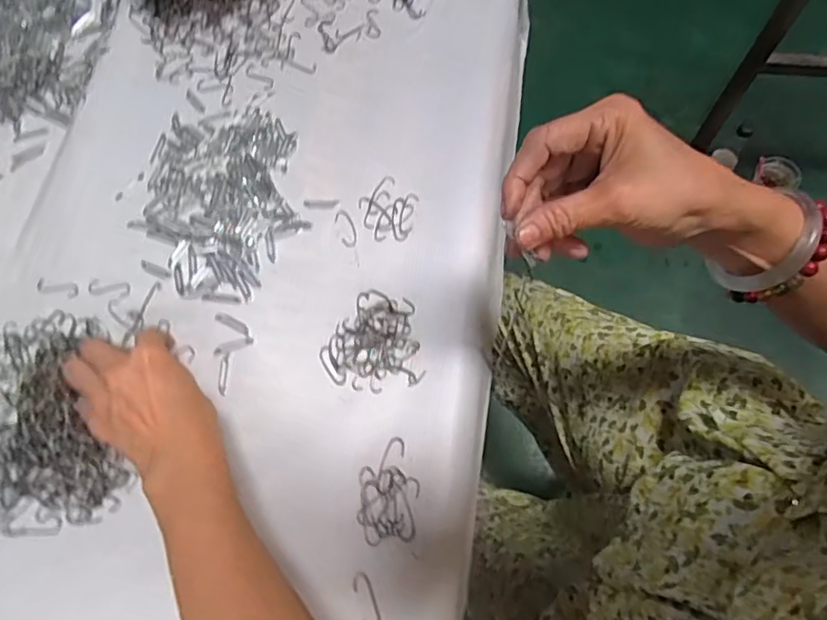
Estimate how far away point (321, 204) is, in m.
0.516
